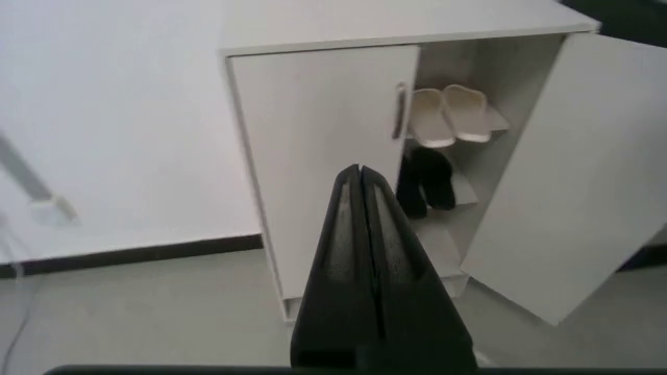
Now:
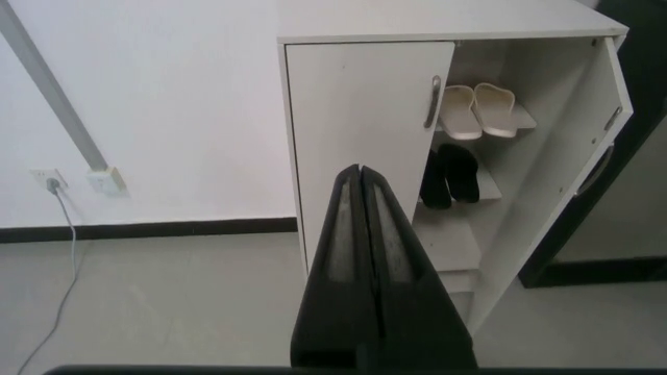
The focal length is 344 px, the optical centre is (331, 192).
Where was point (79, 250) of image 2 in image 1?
[28, 287]
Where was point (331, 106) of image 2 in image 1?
[289, 121]
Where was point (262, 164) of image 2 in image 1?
[225, 181]
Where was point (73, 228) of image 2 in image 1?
[19, 264]
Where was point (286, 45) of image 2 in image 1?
[229, 57]
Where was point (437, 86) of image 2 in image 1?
[402, 94]
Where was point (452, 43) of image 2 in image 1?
[416, 46]
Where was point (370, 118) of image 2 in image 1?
[333, 131]
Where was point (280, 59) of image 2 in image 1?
[223, 73]
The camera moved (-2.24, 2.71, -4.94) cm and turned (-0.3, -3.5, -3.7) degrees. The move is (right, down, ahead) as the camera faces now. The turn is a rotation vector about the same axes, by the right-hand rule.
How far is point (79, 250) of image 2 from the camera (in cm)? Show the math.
Match in image 1: (28, 287)
Lens distortion: small
With the camera's turn undone = (28, 287) rotated by (0.3, 3.5, 3.7) degrees = (59, 262)
Parallax in x = 59 - 79 = -20 px
Pixels from centre = 59 - 331 = -272 px
Depth = (focal length · move right - pixels from centre · move ahead) / parallax = (344 · (-2.24) - (-272) · (-4.94)) / (-20) = (-770.56 - 1343.68) / (-20) = -2114.24 / (-20) = 105.7 cm
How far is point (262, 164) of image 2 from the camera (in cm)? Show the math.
Match in image 1: (225, 181)
Lens distortion: small
With the camera's turn undone = (225, 181) rotated by (0.3, 3.5, 3.7) degrees = (249, 173)
Parallax in x = 249 - 262 = -13 px
Pixels from centre = 249 - 331 = -82 px
Depth = (focal length · move right - pixels from centre · move ahead) / parallax = (344 · (-2.24) - (-82) · (-4.94)) / (-13) = (-770.56 - 405.08) / (-13) = -1175.64 / (-13) = 90.4 cm
